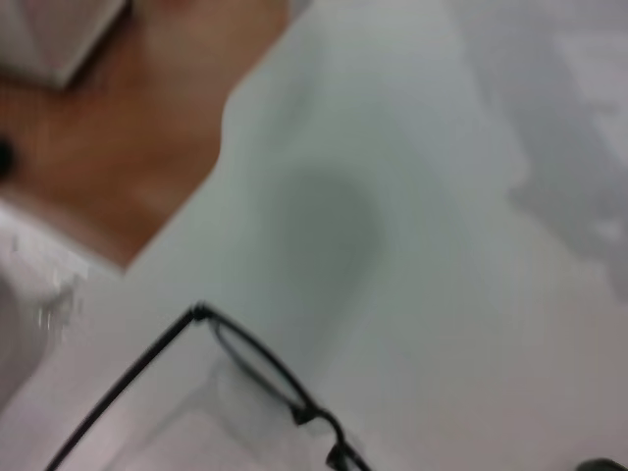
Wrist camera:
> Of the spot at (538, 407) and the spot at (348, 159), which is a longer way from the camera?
The spot at (348, 159).
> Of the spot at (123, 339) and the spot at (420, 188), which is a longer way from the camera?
The spot at (420, 188).
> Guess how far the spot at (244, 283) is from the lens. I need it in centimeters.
28.7 centimetres.
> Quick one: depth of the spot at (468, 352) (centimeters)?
28.9 centimetres.
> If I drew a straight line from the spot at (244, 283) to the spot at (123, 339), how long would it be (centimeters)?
6.0 centimetres.
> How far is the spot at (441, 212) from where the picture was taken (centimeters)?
32.2 centimetres.
